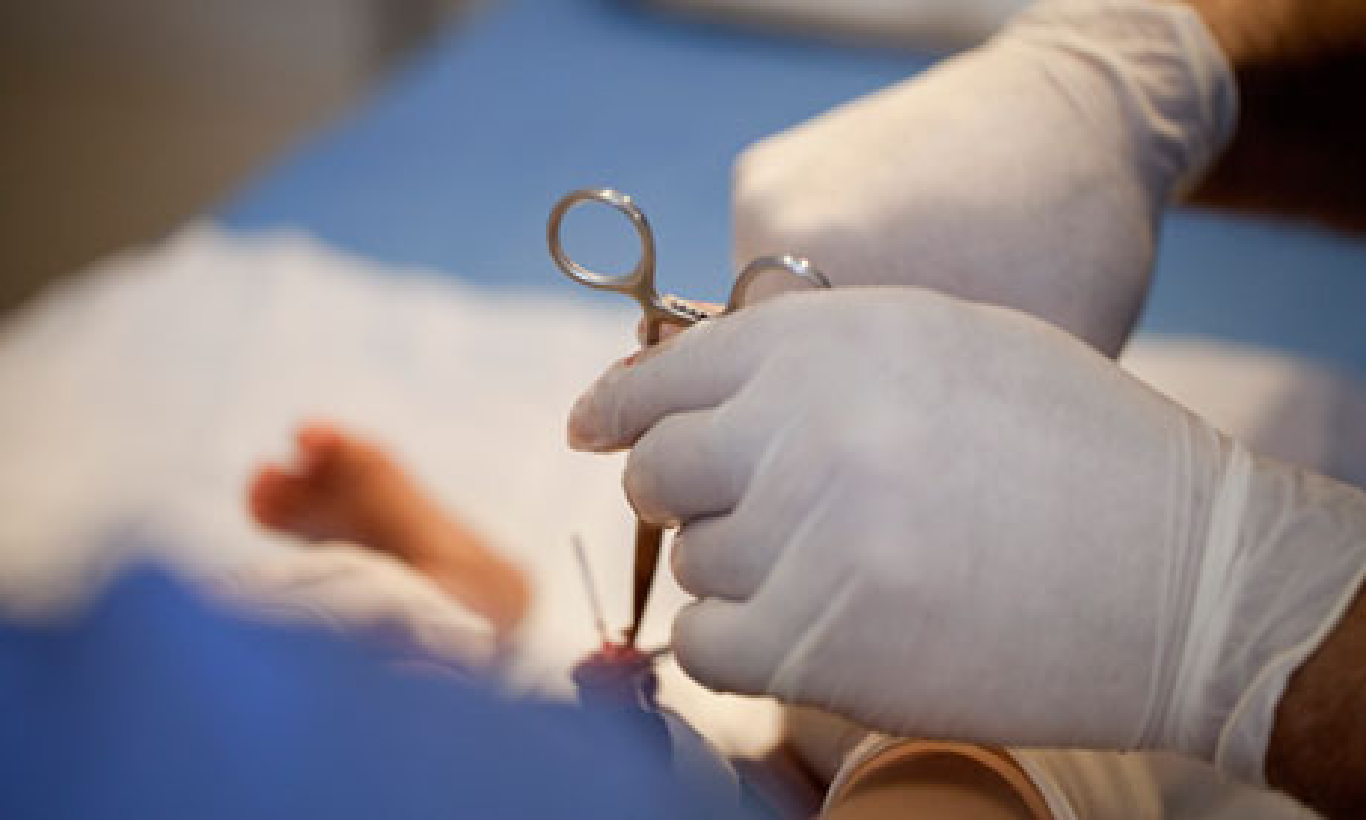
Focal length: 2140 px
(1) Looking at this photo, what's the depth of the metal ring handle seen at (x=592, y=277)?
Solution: I'd estimate 50.8 cm.
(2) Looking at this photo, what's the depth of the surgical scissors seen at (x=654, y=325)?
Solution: I'd estimate 51.3 cm.
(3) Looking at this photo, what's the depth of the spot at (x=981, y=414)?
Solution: I'd estimate 46.1 cm.
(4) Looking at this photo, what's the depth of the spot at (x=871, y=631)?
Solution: I'd estimate 45.9 cm.
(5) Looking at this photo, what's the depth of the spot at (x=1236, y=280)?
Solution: I'd estimate 75.6 cm.
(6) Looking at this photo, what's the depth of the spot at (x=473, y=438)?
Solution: I'd estimate 66.7 cm.
